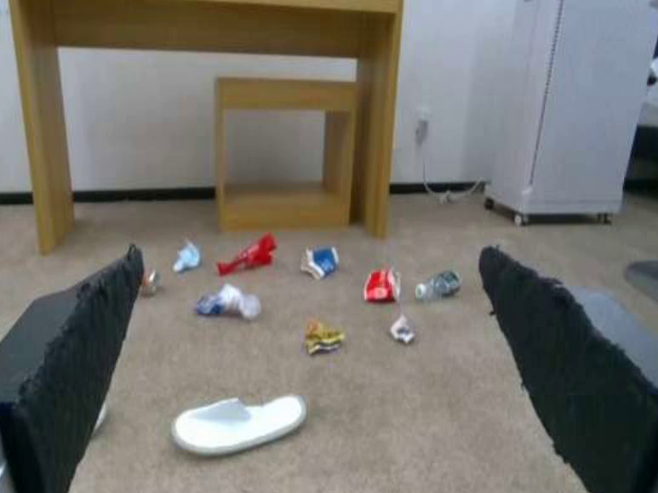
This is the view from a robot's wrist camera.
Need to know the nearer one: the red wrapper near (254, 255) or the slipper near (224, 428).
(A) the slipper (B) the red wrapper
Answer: A
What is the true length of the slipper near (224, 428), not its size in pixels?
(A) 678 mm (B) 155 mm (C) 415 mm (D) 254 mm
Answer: D
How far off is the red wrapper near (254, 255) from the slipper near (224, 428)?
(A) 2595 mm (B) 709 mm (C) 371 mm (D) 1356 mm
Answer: B
